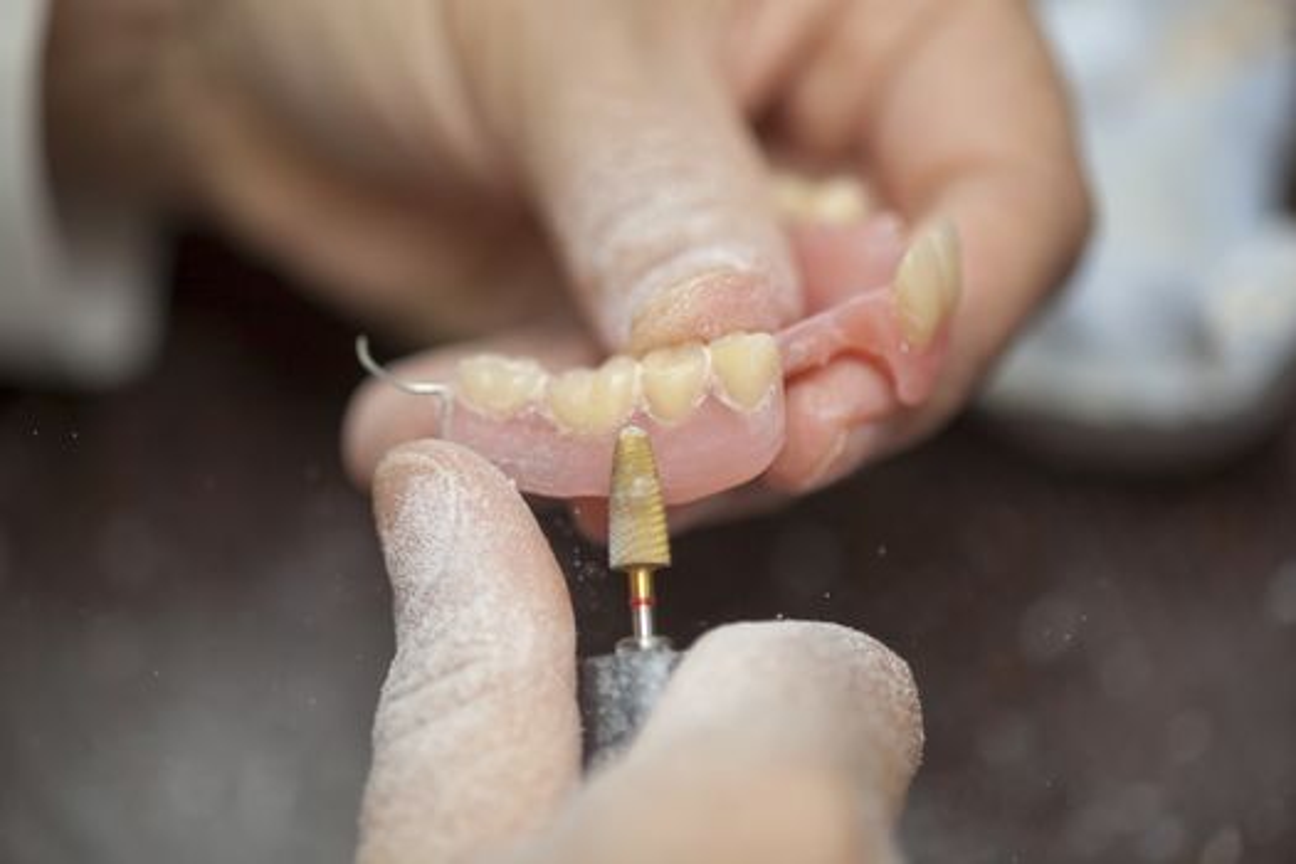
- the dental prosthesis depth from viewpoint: 0.297 m
